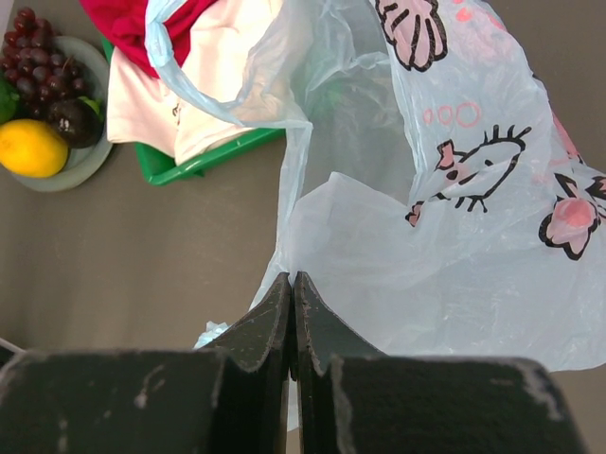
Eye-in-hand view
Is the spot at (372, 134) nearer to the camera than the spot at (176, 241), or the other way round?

The spot at (372, 134)

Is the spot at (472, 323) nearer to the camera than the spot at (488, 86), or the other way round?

The spot at (488, 86)

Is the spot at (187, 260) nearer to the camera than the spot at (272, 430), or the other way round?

The spot at (272, 430)

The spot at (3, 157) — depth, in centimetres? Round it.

Approximately 47 cm

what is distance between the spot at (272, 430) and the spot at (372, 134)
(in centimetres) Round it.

Approximately 35 cm

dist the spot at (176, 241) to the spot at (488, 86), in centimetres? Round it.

Approximately 41 cm

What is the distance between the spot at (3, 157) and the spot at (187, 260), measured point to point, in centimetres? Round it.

Approximately 27 cm

